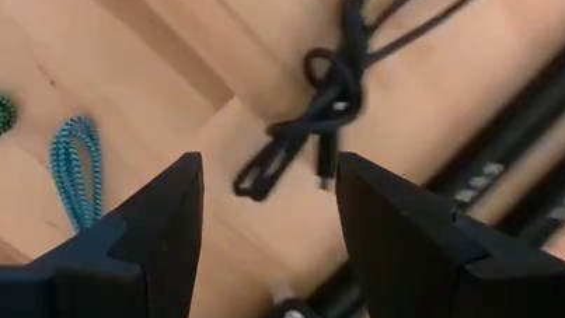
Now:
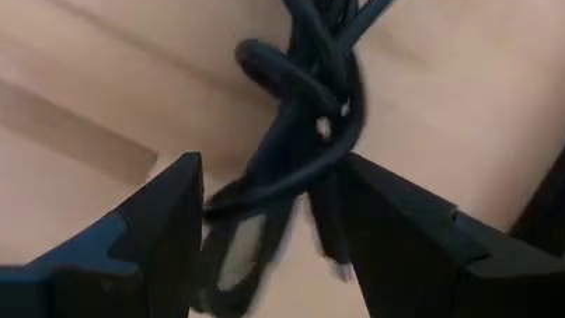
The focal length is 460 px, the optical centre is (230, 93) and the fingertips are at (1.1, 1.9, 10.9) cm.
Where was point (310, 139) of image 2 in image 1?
[333, 108]
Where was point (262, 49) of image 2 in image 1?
[316, 60]
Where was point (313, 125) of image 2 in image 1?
[333, 105]
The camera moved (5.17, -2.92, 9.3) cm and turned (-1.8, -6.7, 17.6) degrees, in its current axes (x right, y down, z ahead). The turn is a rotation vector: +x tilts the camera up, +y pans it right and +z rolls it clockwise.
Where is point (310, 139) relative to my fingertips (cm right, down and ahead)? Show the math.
Same point in image 1: (333, 108)
Lens distortion: small
Without the rotation = (333, 108) rotated by (1.8, 6.7, -17.6) degrees = (388, 53)
Disparity in y = 53 - 139 = -86 px
Pixels from centre = 53 - 93 = -40 px
Depth = (focal length * move down - pixels from centre * move ahead) / disparity = (460 * (-2.92) - (-40) * 9.3) / (-86) = (-1343.2 - (-372)) / (-86) = -971.2 / (-86) = 11.3 cm
Right of the camera = (x - centre x) * depth / focal length = (310 - 230) * 11.3 / 460 = 2.0 cm
Down from the camera = (y - centre y) * depth / focal length = (139 - 93) * 11.3 / 460 = 1.1 cm
Offset = (right, down, depth) - fingertips = (2.0, 1.1, 11.3) - (1.1, 1.9, 10.9) = (0.9, -0.8, 0.4) cm
Between the fingers? maybe
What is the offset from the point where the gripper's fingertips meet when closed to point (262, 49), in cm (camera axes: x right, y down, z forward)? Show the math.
Same point in image 1: (316, 60)
Lens distortion: small
Without the rotation = (316, 60) rotated by (1.8, 6.7, -17.6) degrees = (356, 11)
Disparity in x = 356 - 262 = 94 px
Pixels from centre = 356 - 230 = 126 px
Depth = (focal length * move right - pixels from centre * move ahead) / disparity = (460 * 5.17 - 126 * 9.3) / 94 = (2378.2 - 1171.8) / 94 = 1206.4 / 94 = 12.8 cm
Right of the camera = (x - centre x) * depth / focal length = (262 - 230) * 12.8 / 460 = 0.9 cm
Down from the camera = (y - centre y) * depth / focal length = (49 - 93) * 12.8 / 460 = -1.2 cm
Offset = (right, down, depth) - fingertips = (0.9, -1.2, 12.8) - (1.1, 1.9, 10.9) = (-0.2, -3.1, 1.9) cm
Between the fingers? no
